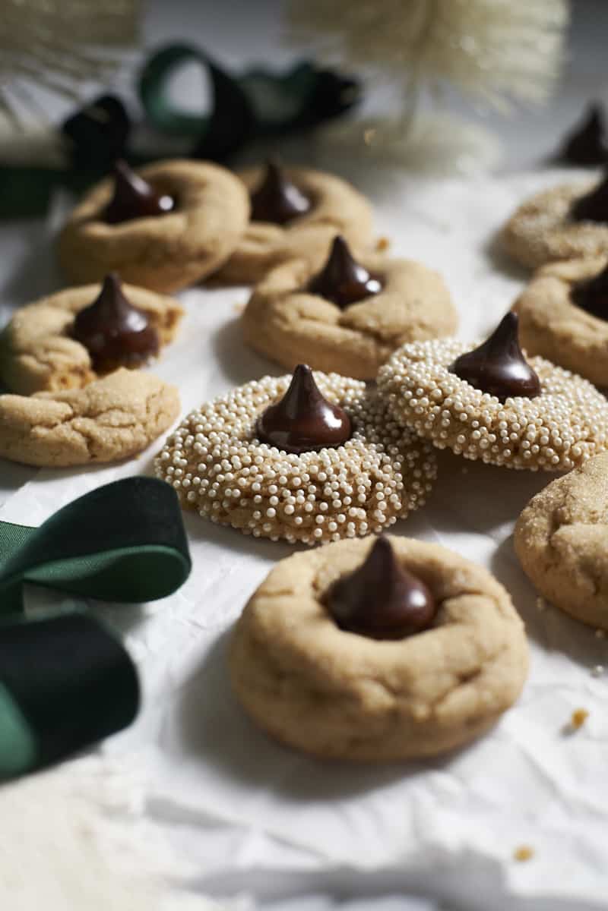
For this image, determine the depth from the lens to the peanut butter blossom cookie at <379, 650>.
Maybe 290 mm.
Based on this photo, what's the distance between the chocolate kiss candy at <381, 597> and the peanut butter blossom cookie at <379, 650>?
Around 11 mm.
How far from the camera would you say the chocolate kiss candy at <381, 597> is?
Estimated at 295 mm.
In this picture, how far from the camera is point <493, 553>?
Estimated at 342 mm.
